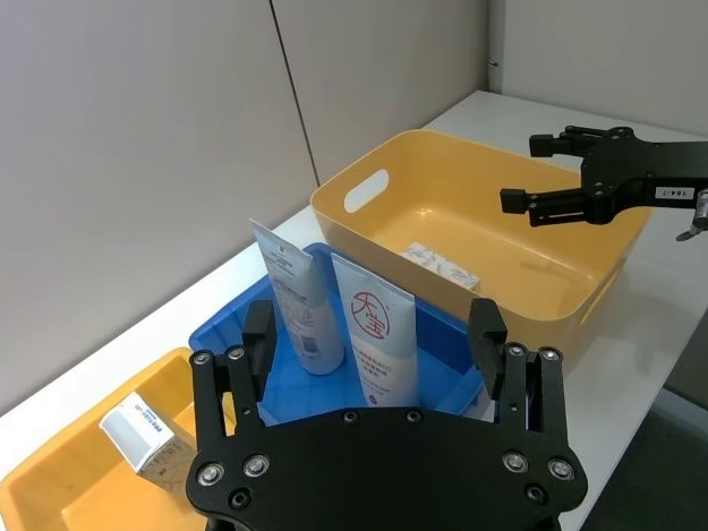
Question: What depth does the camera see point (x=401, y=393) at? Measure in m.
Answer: 0.36 m.

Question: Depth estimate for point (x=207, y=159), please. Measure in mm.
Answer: 535 mm.

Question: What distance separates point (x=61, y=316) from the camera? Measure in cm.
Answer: 48 cm.

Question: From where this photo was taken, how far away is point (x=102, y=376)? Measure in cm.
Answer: 50 cm.

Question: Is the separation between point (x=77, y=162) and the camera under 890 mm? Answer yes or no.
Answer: Yes.

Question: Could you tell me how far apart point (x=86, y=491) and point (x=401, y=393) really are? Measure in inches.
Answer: 12 in.

